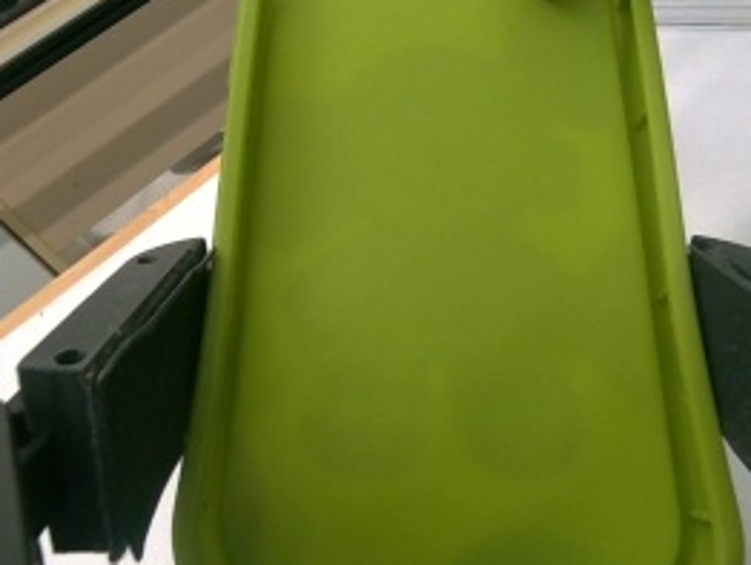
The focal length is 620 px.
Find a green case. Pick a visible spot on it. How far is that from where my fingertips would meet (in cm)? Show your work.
Where the fingertips would meet: pixel (432, 279), depth ≈ 11.4 cm
Green case: pixel (457, 431), depth ≈ 8.5 cm
Ahead = object depth - fingertip depth = 8.5 - 11.4 = -2.9 cm
Right of the fingertips ≈ 0.1 cm
Down from the fingertips ≈ 1.9 cm
Distance = √(ahead² + right² + down²) = √((-2.9)² + 0.1² + 1.9²) = 3.5 cm
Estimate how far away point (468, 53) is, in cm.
10.6
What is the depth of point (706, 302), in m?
0.085
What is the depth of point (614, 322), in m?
0.090
